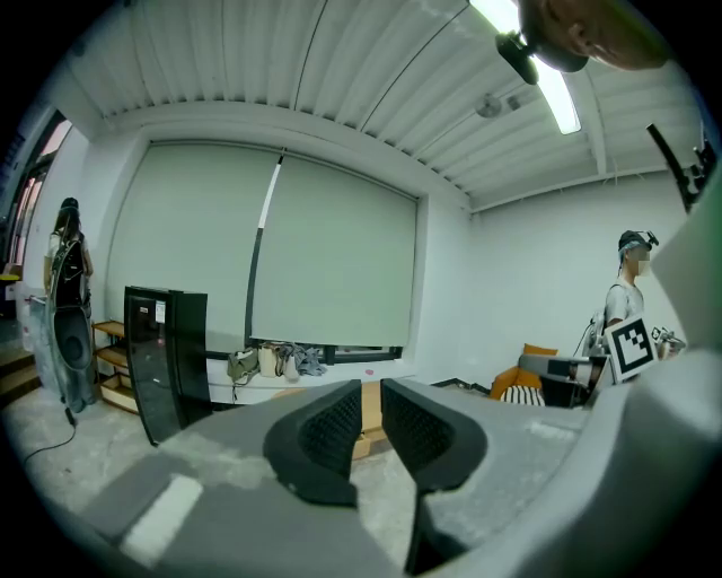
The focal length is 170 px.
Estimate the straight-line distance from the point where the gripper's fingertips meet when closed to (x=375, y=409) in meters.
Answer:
1.084

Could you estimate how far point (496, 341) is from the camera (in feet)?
6.275

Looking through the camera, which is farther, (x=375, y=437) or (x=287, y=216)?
(x=287, y=216)

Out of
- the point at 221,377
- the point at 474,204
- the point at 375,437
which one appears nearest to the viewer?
the point at 375,437

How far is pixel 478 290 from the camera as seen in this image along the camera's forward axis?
223.7 centimetres

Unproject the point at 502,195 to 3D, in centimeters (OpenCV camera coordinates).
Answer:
(184.3, -133.8, 175.3)

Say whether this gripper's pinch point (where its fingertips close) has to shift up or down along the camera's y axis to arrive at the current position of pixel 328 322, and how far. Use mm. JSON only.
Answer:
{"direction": "down", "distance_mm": 227}

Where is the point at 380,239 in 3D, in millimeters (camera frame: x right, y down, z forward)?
(171, -637, 1925)

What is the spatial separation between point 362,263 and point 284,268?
0.804m

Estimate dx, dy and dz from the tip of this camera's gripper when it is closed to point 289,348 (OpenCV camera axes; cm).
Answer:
(-64.6, 39.4, 120.7)

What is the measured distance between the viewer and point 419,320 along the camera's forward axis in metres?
1.931

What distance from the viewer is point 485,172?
5.275ft

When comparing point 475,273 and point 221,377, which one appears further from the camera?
point 475,273

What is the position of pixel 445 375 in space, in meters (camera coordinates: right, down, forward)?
(1.088, 1.114, 2.108)

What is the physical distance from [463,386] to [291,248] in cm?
281.5

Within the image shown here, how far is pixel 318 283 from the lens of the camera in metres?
1.654

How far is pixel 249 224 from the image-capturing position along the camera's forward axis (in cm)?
136.7

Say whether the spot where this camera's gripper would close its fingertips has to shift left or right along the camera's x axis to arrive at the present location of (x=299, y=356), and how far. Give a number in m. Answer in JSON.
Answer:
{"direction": "left", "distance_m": 0.553}

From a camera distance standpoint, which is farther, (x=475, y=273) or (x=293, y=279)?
(x=475, y=273)

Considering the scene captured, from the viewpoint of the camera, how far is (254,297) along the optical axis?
1.422 meters

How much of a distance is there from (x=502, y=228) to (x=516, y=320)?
1.276 m

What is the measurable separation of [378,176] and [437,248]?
46.41 inches

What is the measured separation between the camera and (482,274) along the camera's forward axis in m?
2.210

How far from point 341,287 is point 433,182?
1847 mm

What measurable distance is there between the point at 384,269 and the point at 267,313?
130.6 centimetres

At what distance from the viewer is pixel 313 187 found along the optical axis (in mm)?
1627

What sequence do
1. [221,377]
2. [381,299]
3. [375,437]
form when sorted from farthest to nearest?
1. [381,299]
2. [221,377]
3. [375,437]
